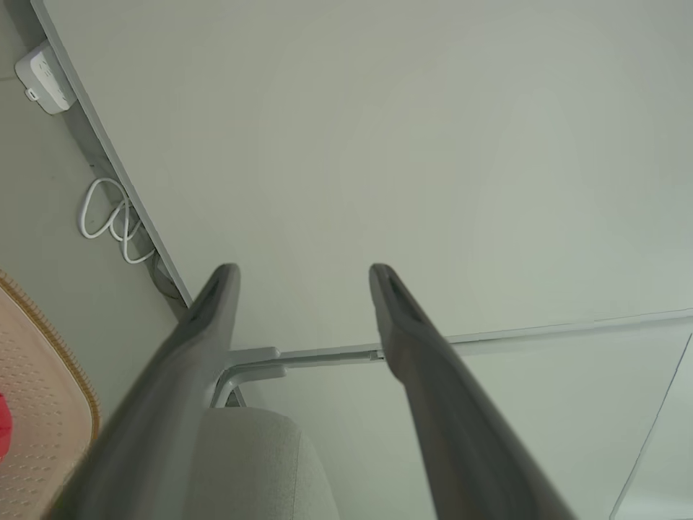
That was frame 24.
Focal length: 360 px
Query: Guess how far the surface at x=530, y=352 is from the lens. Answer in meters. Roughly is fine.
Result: 0.91
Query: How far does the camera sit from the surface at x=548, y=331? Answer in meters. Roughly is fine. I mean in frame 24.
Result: 0.87
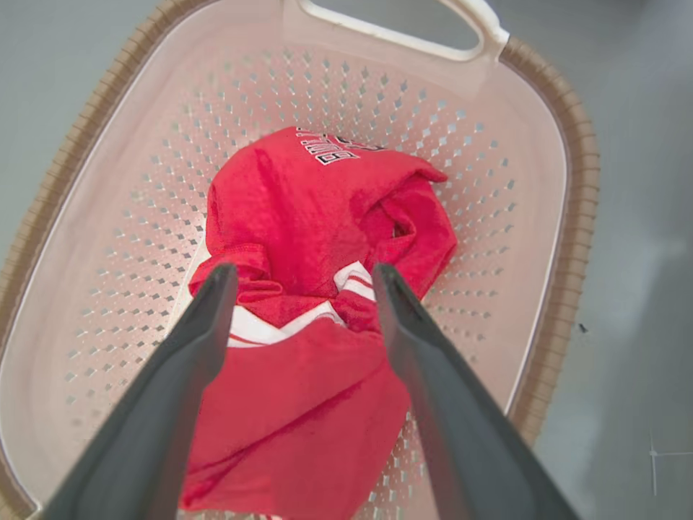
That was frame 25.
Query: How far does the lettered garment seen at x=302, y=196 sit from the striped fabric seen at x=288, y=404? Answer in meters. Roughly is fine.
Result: 0.12
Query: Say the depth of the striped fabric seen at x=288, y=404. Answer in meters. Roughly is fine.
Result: 0.16
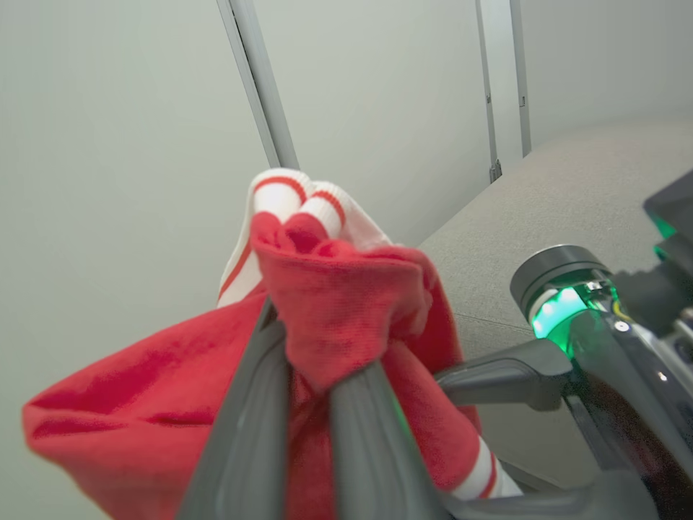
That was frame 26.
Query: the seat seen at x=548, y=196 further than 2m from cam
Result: no
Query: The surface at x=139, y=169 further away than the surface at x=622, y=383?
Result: yes
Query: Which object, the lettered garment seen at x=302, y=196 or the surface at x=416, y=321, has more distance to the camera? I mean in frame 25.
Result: lettered garment seen at x=302, y=196
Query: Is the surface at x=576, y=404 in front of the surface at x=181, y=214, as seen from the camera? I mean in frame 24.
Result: no
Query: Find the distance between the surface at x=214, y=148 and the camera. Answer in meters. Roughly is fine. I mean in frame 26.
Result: 0.59
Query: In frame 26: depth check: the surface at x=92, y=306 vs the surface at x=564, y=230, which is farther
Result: surface at x=564, y=230
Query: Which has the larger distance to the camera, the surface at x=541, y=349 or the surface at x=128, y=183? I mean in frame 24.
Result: surface at x=541, y=349
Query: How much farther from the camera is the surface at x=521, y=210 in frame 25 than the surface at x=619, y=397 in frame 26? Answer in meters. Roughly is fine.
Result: 0.07
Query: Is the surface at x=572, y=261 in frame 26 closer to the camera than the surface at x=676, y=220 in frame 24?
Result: yes
